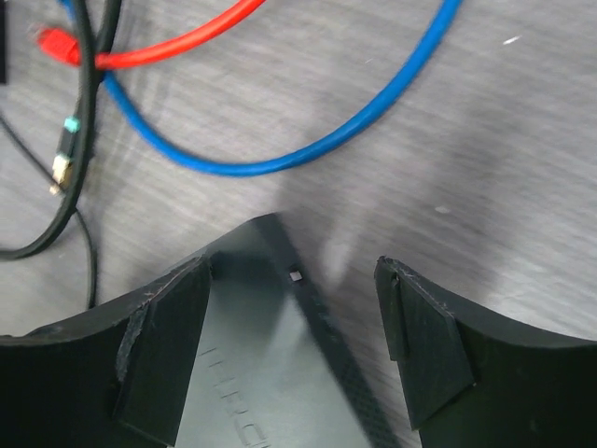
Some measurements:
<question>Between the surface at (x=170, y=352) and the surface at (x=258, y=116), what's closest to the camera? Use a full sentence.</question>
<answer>Comparing the surface at (x=170, y=352) and the surface at (x=258, y=116), the smaller distance from the camera belongs to the surface at (x=170, y=352).</answer>
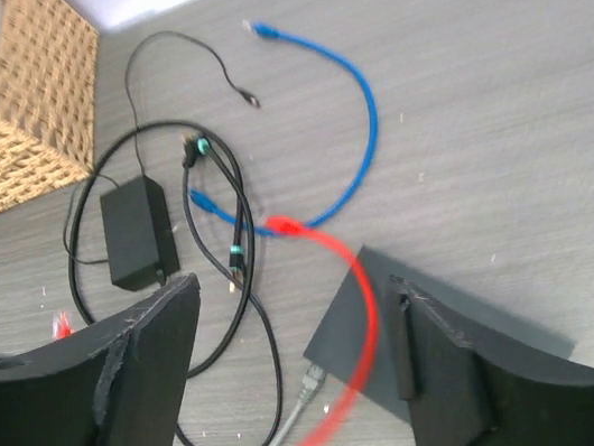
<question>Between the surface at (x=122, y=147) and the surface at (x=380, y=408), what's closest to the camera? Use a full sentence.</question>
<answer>Comparing the surface at (x=122, y=147) and the surface at (x=380, y=408), the smaller distance from the camera belongs to the surface at (x=380, y=408).</answer>
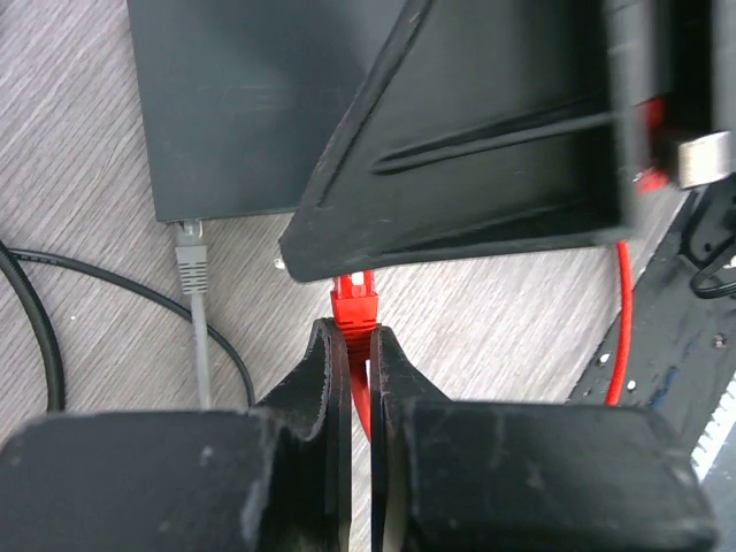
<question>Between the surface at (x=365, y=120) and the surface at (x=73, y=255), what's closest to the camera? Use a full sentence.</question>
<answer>Comparing the surface at (x=365, y=120) and the surface at (x=73, y=255), the smaller distance from the camera belongs to the surface at (x=365, y=120).</answer>
